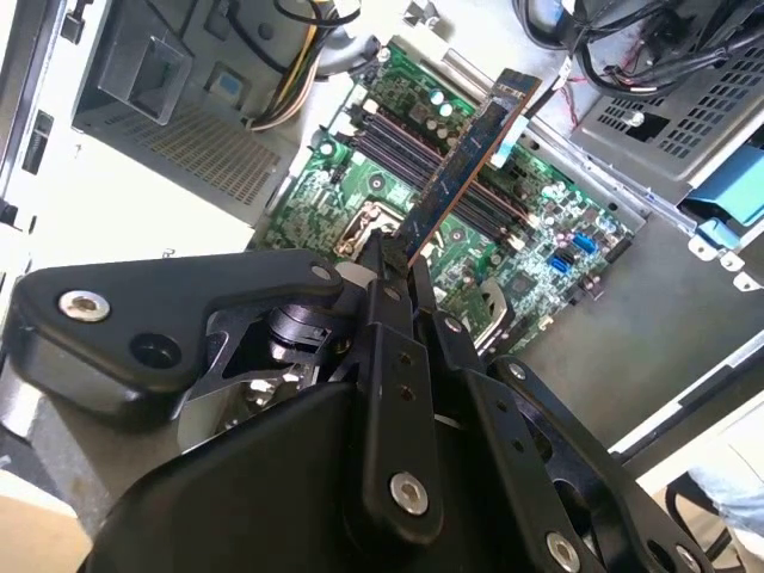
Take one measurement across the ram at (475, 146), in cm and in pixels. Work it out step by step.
Physical span ≈ 6.3 cm
Endpoints: (406, 248), (525, 74)
Apparent span = sqrt((525 - 406)^2 + (248 - 74)^2) = 211 px
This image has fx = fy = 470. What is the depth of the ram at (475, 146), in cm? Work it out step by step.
Distance from the camera = focal length * physical span / apparent span = 470 * 6.3 / 211 = 14.0 cm
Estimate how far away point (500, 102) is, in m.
0.143
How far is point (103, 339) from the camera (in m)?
0.064
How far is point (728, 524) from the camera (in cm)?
92.0
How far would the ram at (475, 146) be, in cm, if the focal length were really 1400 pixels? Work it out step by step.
Distance from the camera = focal length * physical span / apparent span = 1400 * 6.3 / 211 = 41.8 cm
